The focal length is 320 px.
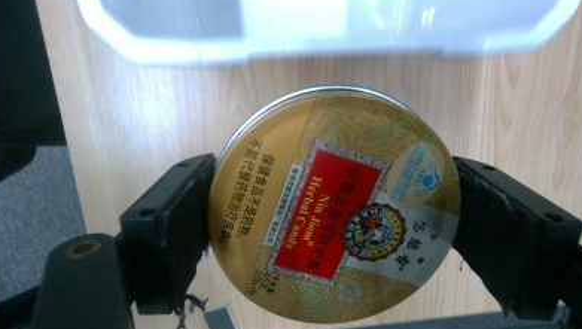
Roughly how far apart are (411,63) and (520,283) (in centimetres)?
21.0

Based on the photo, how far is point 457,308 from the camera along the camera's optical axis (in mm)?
318

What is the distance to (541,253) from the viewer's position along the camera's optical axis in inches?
2.61

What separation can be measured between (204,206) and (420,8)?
229mm

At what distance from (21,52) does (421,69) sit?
321mm

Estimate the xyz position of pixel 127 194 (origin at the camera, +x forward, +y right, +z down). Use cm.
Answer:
(25.3, -12.7, 2.3)

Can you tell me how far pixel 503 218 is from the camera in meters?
0.075

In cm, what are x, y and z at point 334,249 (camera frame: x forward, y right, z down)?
(8.7, 1.2, 2.3)

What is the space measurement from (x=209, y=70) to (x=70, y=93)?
3.85 inches

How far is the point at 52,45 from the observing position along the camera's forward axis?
0.220 meters

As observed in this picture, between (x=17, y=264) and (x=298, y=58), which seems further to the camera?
(x=17, y=264)

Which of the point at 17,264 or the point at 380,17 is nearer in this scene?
the point at 380,17

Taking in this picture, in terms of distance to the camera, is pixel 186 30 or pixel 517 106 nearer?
pixel 186 30

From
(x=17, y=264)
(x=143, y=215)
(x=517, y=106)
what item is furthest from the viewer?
(x=17, y=264)

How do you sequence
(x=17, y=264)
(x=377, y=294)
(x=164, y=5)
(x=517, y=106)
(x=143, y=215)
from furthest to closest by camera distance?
(x=17, y=264) → (x=517, y=106) → (x=164, y=5) → (x=377, y=294) → (x=143, y=215)

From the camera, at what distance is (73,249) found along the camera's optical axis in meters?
0.065

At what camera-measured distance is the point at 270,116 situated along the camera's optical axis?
7.8 cm

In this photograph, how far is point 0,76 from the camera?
269 mm

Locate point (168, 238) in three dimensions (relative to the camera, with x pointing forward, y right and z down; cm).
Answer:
(6.9, -2.6, 1.6)

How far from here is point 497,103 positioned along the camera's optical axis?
26.3 centimetres

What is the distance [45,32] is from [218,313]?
254 mm

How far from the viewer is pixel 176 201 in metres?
0.073

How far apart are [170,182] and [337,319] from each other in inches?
2.39
